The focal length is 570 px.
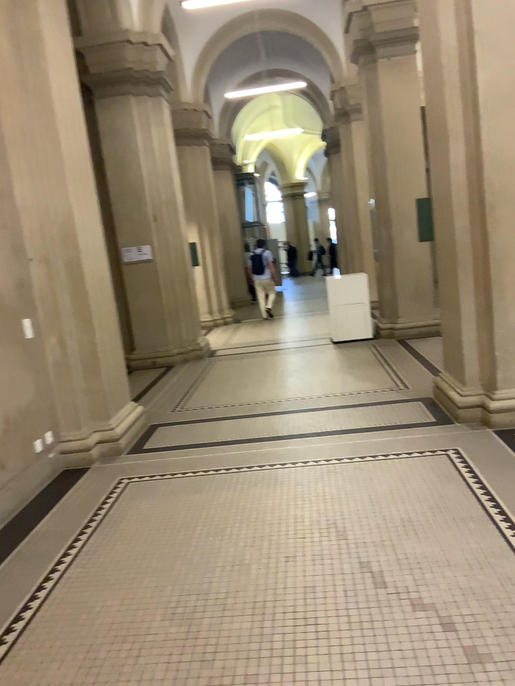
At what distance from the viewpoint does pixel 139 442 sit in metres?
4.96

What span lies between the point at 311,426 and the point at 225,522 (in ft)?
5.52

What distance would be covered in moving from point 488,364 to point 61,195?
3.60 metres

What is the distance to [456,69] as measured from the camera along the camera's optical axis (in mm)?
4145

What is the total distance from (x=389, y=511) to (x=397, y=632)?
1.01 m

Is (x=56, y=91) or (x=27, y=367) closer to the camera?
(x=27, y=367)

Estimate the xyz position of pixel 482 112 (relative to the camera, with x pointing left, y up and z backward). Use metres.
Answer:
(-1.61, 1.58, -4.07)

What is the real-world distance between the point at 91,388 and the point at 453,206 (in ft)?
10.6

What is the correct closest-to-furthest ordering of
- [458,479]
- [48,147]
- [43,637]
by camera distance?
[43,637], [458,479], [48,147]

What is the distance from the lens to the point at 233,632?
7.72 ft

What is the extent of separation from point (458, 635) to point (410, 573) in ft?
1.41

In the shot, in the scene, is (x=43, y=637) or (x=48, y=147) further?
(x=48, y=147)

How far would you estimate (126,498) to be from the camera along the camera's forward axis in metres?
3.83

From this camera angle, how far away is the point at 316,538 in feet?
9.88

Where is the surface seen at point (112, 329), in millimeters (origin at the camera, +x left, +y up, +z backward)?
(1222, 50, -4875)

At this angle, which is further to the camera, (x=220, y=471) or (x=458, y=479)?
(x=220, y=471)

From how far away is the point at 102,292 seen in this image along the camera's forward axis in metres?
4.79

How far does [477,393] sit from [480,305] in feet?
2.26

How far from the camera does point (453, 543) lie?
2.80m

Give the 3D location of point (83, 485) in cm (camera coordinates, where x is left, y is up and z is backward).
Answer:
(125, -108, -415)

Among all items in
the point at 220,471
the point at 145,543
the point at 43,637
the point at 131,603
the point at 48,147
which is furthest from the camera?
the point at 48,147

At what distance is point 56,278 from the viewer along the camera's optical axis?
14.8 ft

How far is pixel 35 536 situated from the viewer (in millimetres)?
3416
